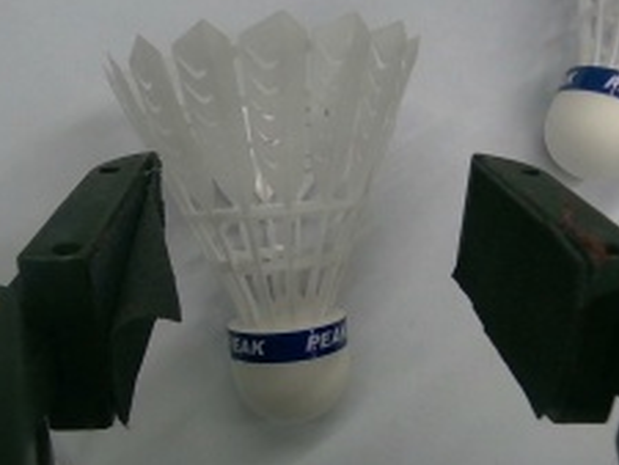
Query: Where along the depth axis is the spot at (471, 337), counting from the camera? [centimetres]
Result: Somewhere near 14.8 cm.
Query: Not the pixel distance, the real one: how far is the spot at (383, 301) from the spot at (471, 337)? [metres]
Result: I get 0.023 m.
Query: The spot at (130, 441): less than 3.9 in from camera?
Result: no
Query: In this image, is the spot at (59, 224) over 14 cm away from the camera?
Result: no
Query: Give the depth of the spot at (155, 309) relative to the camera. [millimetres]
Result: Its depth is about 99 mm.
